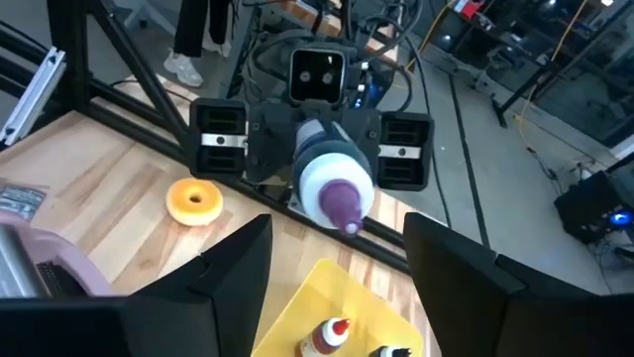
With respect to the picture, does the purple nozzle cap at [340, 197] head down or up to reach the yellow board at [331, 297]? Down.
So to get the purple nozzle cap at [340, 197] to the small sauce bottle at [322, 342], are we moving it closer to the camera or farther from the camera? Farther.
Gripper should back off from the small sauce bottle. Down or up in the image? Up.
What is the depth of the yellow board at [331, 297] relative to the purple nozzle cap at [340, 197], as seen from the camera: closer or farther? Farther.
